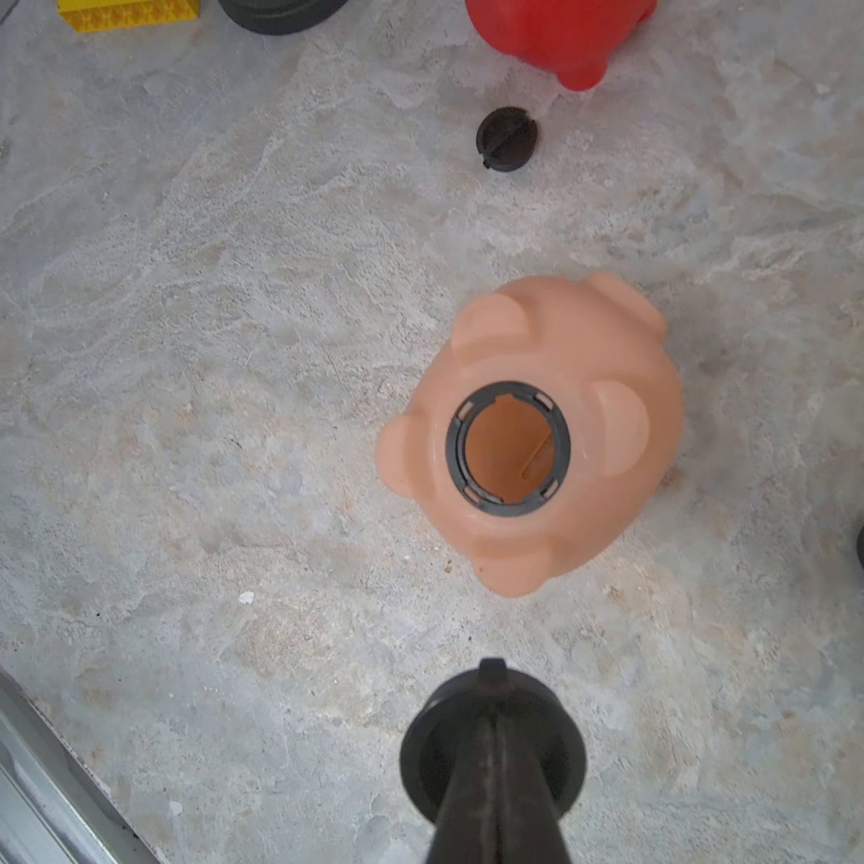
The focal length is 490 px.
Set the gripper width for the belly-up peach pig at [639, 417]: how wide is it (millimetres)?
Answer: 114mm, roughly.
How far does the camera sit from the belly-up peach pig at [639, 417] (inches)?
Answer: That's 6.0in.
